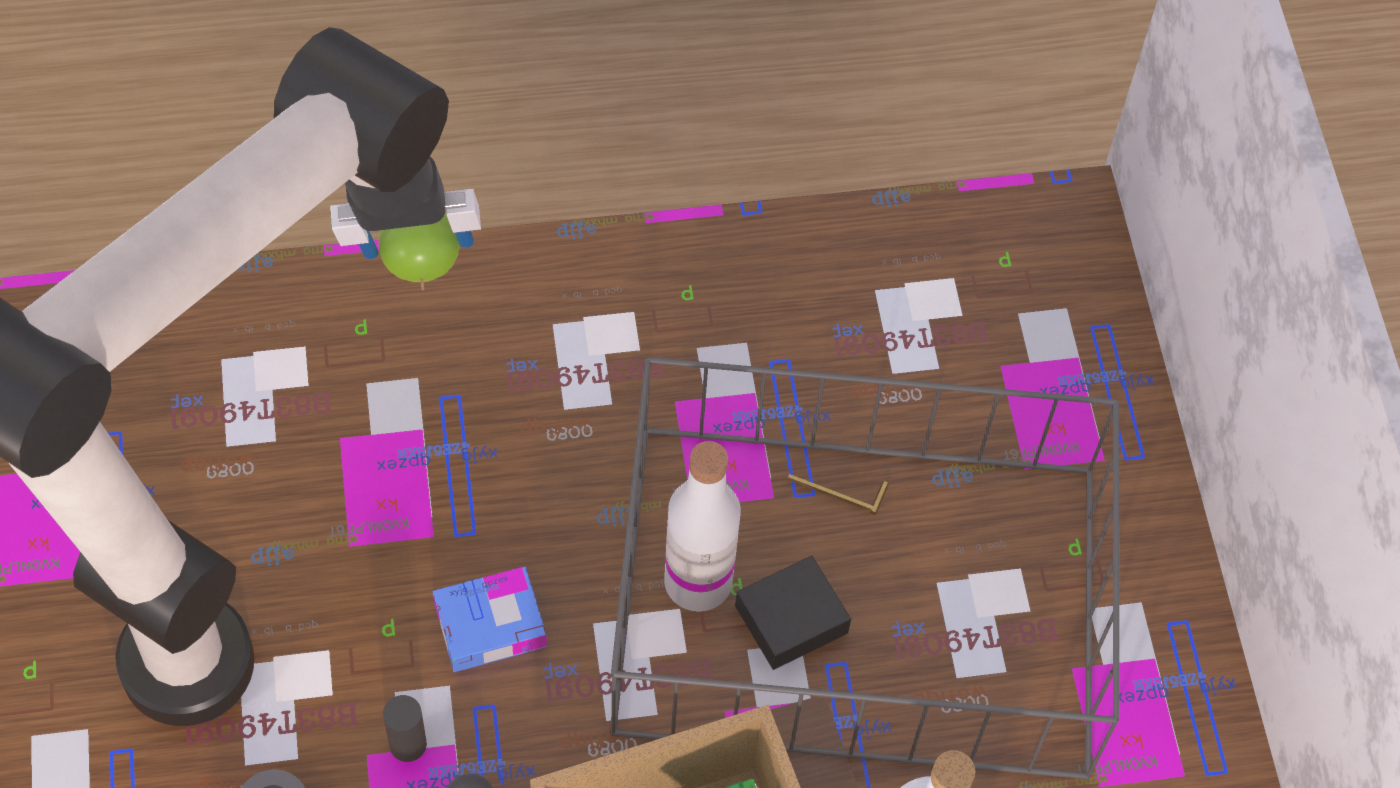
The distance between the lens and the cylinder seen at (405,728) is 1.99m.
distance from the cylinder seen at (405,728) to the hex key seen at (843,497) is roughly 0.45m
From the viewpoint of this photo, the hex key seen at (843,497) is 2.18m away.
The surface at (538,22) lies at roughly 3.40m from the camera.
